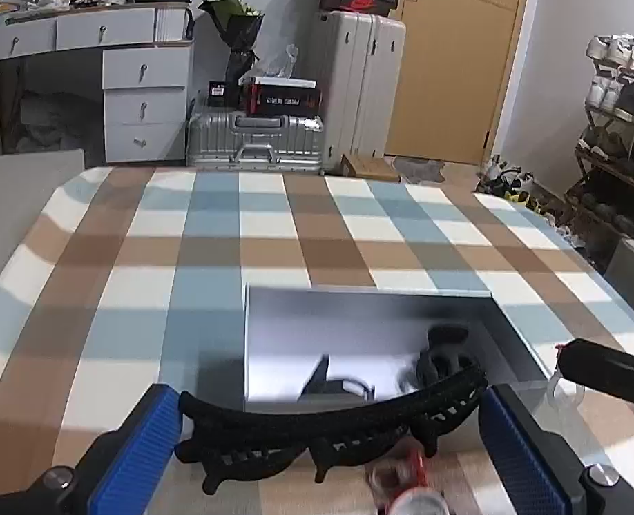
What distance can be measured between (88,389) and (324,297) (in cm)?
17.6

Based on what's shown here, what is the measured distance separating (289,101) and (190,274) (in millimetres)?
1137

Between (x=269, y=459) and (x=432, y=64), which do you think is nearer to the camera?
(x=269, y=459)

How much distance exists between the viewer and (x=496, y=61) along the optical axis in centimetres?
213.6

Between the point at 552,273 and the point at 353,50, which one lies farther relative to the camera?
the point at 353,50

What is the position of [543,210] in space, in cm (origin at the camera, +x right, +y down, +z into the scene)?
(109.5, -24.1, 184.5)

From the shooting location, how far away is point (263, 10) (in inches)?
69.63

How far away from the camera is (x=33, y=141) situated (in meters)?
1.48

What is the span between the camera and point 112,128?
1.48 m

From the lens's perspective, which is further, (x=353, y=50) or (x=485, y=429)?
(x=353, y=50)

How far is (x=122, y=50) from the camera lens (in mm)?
1326

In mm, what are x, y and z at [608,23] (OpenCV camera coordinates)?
(1392, -1163, 1469)

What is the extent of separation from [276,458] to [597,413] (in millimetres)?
309

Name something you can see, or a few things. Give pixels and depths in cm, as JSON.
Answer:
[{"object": "checked tablecloth", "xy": [219, 250], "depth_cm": 42.7}, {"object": "long black hair clip", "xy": [329, 429], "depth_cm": 10.9}, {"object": "grey box", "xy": [371, 339], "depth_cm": 30.4}]

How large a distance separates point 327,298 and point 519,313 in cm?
22.9

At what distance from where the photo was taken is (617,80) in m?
1.25

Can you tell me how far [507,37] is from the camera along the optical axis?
2.06 metres

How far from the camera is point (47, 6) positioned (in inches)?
45.59
